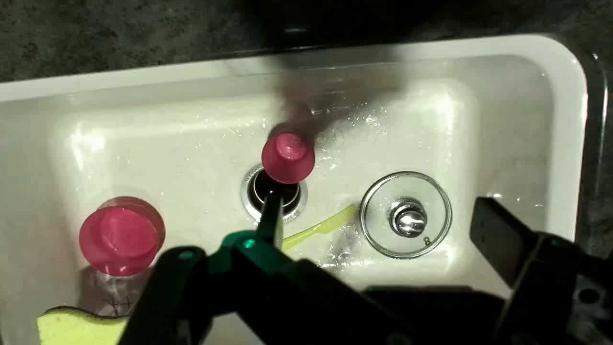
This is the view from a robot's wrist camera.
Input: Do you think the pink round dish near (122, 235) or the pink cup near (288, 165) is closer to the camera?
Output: The pink cup sits closer.
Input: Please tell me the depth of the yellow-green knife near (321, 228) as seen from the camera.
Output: Looks like 60.4 cm.
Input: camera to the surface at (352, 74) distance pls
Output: Maybe 51.9 cm.
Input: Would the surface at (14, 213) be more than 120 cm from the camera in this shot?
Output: No
